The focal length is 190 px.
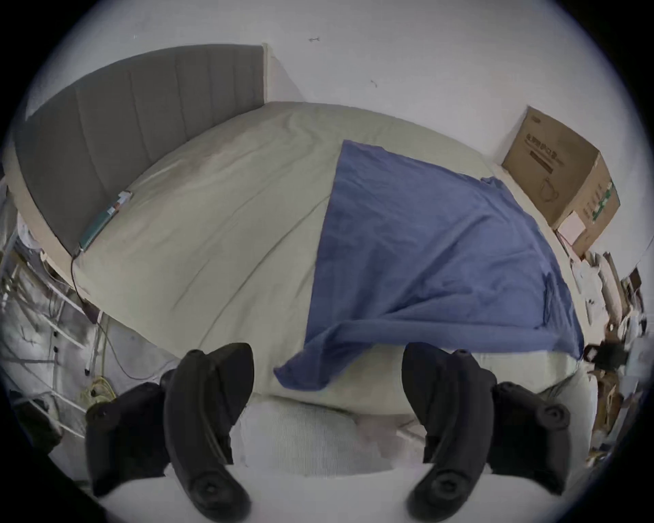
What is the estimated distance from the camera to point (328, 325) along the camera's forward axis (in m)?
0.17

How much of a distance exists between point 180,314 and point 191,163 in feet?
1.18

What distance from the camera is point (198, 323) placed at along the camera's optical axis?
15.6cm

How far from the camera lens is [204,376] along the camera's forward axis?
53 millimetres

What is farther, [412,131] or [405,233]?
[412,131]

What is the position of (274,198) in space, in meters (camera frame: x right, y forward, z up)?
(-0.077, 0.267, 0.093)

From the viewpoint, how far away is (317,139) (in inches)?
16.60

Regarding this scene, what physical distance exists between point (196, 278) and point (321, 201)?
0.636 feet

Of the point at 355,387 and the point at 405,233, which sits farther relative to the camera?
the point at 405,233

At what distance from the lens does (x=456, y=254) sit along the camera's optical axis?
233 millimetres

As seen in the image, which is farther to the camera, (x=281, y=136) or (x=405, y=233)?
(x=281, y=136)

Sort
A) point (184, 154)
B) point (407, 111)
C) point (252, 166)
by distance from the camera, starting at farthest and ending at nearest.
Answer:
point (407, 111) → point (184, 154) → point (252, 166)

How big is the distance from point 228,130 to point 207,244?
0.51 m

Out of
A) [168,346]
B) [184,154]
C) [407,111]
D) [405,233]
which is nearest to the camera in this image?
[168,346]

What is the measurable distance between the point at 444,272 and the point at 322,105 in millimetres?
1015

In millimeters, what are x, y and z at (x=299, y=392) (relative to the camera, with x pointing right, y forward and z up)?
(-23, 136, -107)

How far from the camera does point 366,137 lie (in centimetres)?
48.1

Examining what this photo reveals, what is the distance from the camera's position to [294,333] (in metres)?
0.17

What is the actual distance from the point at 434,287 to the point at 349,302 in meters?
0.10

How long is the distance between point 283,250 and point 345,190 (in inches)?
5.79

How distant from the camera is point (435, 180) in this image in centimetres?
36.6

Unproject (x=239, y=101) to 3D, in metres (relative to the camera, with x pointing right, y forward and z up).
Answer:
(-0.379, 0.593, 0.699)

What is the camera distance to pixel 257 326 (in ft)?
0.54
